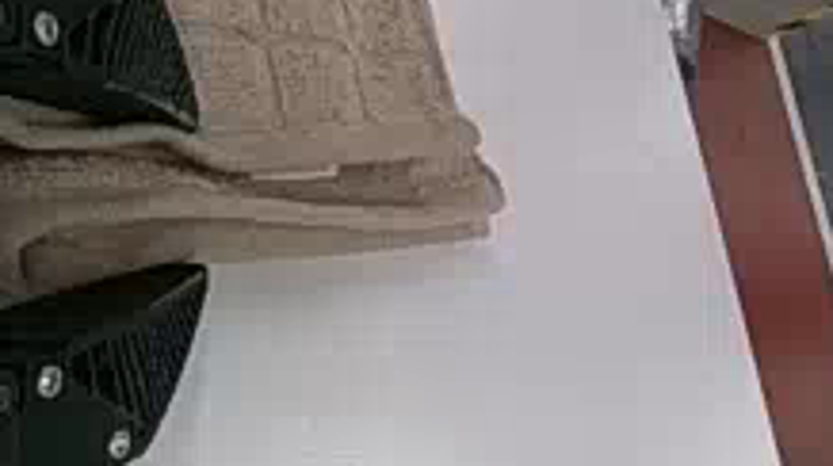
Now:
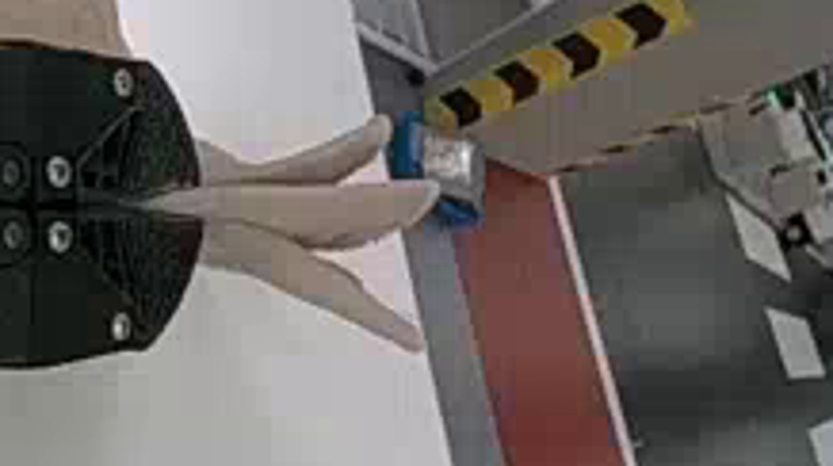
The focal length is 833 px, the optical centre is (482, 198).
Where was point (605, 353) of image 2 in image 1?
[831, 232]
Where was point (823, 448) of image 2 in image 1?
out of view
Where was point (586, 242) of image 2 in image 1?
[809, 108]
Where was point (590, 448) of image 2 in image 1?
[812, 323]
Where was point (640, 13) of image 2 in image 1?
out of view
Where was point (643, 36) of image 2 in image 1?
out of view
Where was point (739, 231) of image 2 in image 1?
out of view
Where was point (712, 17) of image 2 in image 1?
out of view
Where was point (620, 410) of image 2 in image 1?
out of view
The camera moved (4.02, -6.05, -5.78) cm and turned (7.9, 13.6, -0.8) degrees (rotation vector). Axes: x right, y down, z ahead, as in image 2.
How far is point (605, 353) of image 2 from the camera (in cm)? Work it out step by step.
Match in image 1: (831, 232)
Lens distortion: small
Without the rotation = (831, 232) rotated by (-7.9, -13.6, 0.8) degrees = (618, 346)
Shift in x = 618 - 605 = 13 px
Pixels from centre = 618 - 482 = 136 px
Depth = (focal length · move right - pixels from centre · move ahead) / shift = (833 · 4.02 - 136 · (-5.78)) / 13 = (3348.66 - (-786.08)) / 13 = 4134.74 / 13 = 318.1 cm
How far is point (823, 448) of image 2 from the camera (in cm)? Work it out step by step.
Match in image 1: out of view, so can't triangulate
Estimated depth ≈ 621.2 cm
